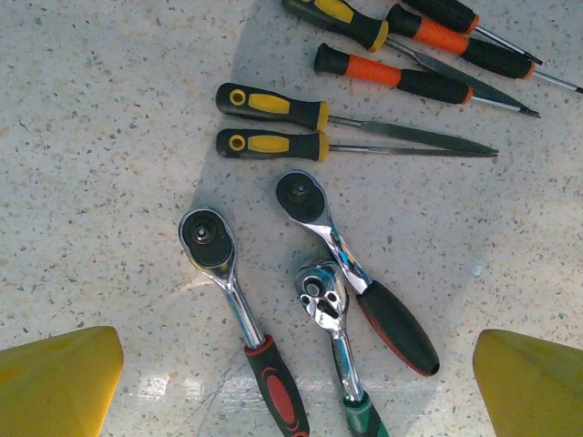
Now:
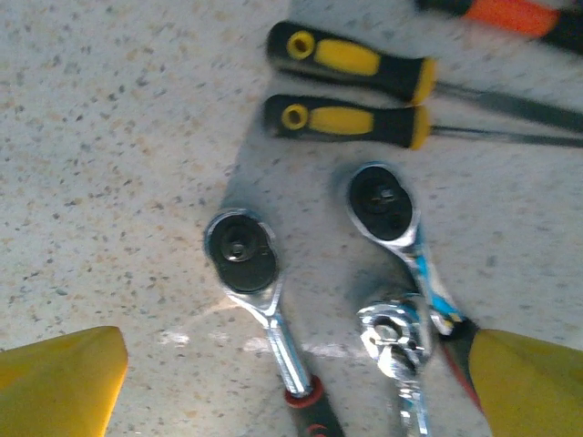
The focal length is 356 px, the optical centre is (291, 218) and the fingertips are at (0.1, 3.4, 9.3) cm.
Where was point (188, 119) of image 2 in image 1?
[165, 149]
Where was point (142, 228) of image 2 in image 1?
[133, 228]
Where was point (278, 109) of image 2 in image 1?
[225, 138]
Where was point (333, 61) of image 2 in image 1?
[260, 106]
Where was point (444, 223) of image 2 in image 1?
[351, 213]
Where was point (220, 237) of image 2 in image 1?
[190, 226]
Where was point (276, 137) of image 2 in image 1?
[226, 158]
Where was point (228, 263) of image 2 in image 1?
[196, 245]
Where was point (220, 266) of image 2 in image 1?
[190, 248]
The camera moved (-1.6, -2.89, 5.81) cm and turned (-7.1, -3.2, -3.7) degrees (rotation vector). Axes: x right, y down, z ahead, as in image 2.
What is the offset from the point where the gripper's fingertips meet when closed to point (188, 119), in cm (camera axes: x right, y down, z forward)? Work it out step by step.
Match in image 1: (165, 149)
Lens distortion: small
Without the rotation = (165, 149) rotated by (7.1, 3.2, 3.7) degrees = (189, 96)
Disparity in y = 96 − 119 = -23 px
Pixels from centre = 96 − 218 = -122 px
Depth = (focal length × move down − pixels from centre × move ahead) / disparity = (356 × (-2.89) − (-122) × 5.81) / (-23) = (-1028.84 − (-708.82)) / (-23) = -320.02 / (-23) = 13.9 cm
Right of the camera = (x − centre x) × depth / focal length = (188 − 291) × 13.9 / 356 = -4.0 cm
Down from the camera = (y − centre y) × depth / focal length = (119 − 218) × 13.9 / 356 = -3.9 cm
Offset = (right, down, depth) − fingertips = (-4.0, -3.9, 13.9) − (0.1, 3.4, 9.3) = (-4.1, -7.3, 4.6) cm
Between the fingers? no
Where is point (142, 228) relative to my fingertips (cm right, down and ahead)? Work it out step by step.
Match in image 1: (133, 228)
Lens distortion: small
Without the rotation = (133, 228) rotated by (7.1, 3.2, 3.7) degrees = (157, 175)
Disparity in y = 175 − 228 = -53 px
Pixels from centre = 175 − 218 = -43 px
Depth = (focal length × move down − pixels from centre × move ahead) / disparity = (356 × (-2.89) − (-43) × 5.81) / (-53) = (-1028.84 − (-249.83)) / (-53) = -779.01 / (-53) = 14.7 cm
Right of the camera = (x − centre x) × depth / focal length = (142 − 291) × 14.7 / 356 = -6.2 cm
Down from the camera = (y − centre y) × depth / focal length = (228 − 218) × 14.7 / 356 = 0.4 cm
Offset = (right, down, depth) − fingertips = (-6.2, 0.4, 14.7) − (0.1, 3.4, 9.3) = (-6.3, -3.0, 5.4) cm
Between the fingers? no
